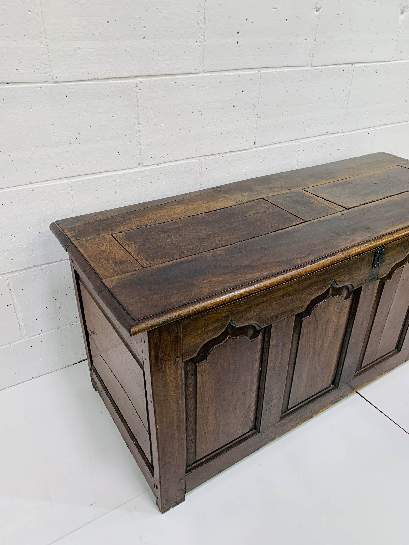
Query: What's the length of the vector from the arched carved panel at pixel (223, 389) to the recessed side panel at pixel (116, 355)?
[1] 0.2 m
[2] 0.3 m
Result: [2]
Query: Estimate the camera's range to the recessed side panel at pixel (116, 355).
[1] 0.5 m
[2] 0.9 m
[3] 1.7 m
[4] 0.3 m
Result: [3]
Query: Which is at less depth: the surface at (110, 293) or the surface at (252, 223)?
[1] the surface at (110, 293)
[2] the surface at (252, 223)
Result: [1]
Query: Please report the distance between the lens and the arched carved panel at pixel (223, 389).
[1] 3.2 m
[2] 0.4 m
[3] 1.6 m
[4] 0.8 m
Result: [3]
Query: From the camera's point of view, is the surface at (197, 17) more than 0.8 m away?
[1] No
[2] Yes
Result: [2]
